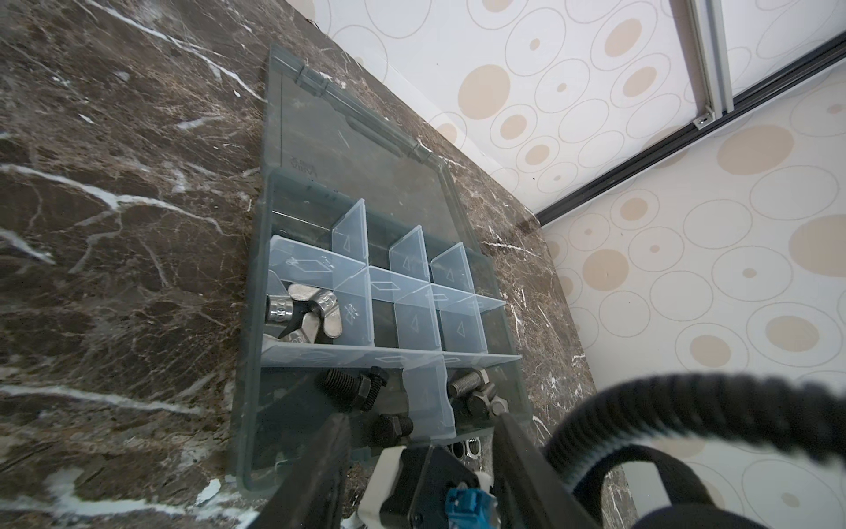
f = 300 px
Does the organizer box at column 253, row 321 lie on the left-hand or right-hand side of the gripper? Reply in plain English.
Left!
